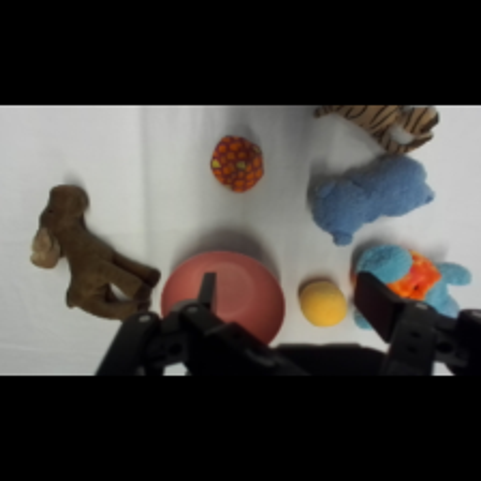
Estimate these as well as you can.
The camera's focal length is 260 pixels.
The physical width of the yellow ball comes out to 6.3 cm.
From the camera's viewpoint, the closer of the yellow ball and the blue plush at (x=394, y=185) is the blue plush.
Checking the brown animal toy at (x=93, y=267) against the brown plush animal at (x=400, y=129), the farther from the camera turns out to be the brown animal toy.
